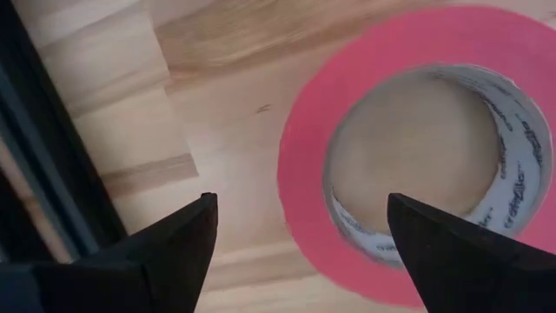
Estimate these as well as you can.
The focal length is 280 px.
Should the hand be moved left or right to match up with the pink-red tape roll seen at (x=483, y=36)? Right.
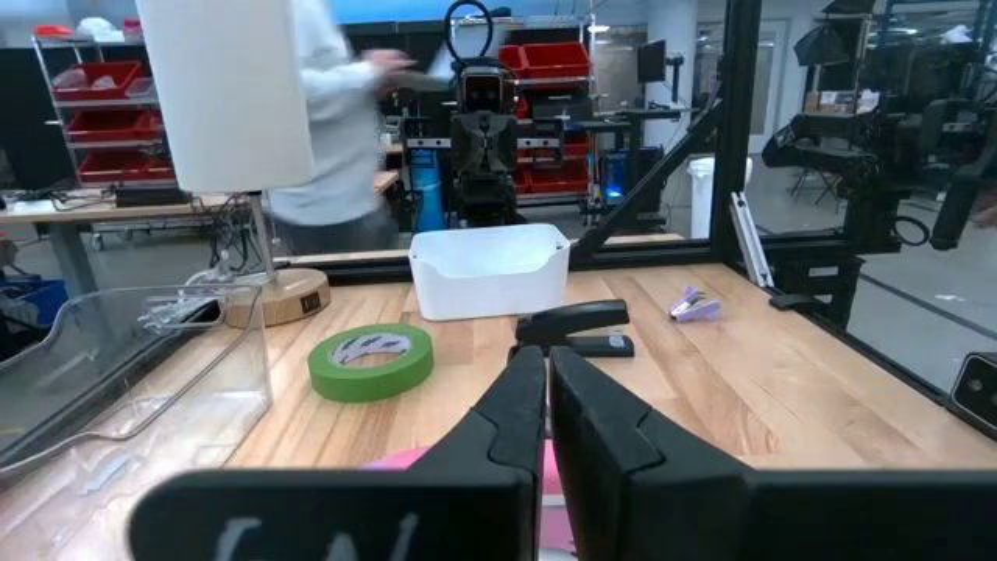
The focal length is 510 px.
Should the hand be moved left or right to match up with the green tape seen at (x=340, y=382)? Left.
